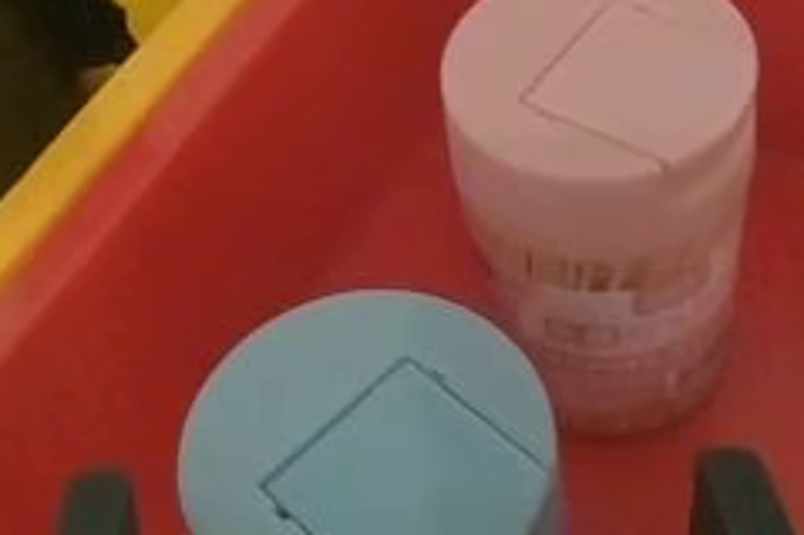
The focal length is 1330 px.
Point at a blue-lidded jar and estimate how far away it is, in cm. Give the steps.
Location: (364, 482)
Edges: (193, 531), (560, 531)
Span in pixels = 560 − 193 = 367 px
Actual span ≈ 4.6 cm
Depth = focal length × actual span ÷ span in pixels = 1330 × 4.6 ÷ 367 = 16.7 cm
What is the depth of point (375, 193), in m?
0.297
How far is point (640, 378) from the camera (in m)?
0.238
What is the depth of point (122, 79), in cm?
24.3
